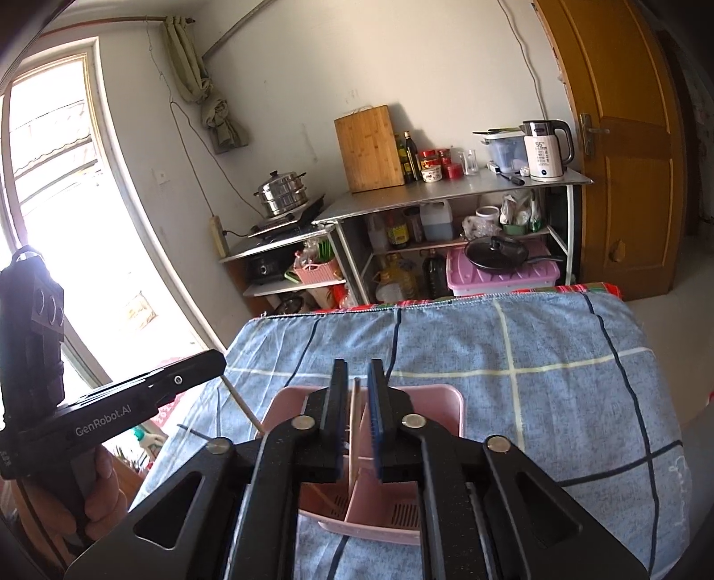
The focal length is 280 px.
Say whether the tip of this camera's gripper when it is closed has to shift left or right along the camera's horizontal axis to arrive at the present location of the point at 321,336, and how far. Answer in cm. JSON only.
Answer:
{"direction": "left", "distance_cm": 6.2}

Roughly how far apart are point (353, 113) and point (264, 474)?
1560mm

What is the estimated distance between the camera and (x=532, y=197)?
1075mm

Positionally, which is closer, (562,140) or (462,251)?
(562,140)

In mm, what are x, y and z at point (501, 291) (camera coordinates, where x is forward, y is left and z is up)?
(1063, -627, 36)

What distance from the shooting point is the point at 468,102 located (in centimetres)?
101.9

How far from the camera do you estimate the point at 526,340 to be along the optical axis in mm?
326

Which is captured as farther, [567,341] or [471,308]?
[471,308]

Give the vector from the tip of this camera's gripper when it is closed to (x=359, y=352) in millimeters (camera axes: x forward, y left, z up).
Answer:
(292, -5, -46)

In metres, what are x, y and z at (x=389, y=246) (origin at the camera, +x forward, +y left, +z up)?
(1.475, -0.186, 0.289)

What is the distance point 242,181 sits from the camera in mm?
1549

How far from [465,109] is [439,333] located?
126.7 centimetres

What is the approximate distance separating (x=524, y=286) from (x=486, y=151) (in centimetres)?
71.0

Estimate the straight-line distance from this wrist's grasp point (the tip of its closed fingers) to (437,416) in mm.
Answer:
89

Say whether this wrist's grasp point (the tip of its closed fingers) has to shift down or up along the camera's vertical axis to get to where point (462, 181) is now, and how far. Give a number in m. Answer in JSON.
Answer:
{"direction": "up", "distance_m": 0.554}

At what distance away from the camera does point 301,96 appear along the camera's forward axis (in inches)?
47.73

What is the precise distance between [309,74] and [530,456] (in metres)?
1.731

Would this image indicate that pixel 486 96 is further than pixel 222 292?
No

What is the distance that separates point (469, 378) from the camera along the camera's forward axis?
317 mm

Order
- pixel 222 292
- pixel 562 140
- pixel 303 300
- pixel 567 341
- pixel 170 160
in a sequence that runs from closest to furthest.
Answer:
pixel 567 341
pixel 562 140
pixel 170 160
pixel 222 292
pixel 303 300

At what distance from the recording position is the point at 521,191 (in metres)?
1.018

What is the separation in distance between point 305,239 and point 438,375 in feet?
3.249

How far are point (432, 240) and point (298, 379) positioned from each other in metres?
1.172

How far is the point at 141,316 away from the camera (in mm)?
3107

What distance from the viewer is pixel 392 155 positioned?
4.081 feet

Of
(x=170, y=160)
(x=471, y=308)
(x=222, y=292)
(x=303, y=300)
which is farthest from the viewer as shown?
(x=303, y=300)

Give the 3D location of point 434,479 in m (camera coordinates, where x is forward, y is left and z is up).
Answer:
(0.051, -0.018, -0.041)
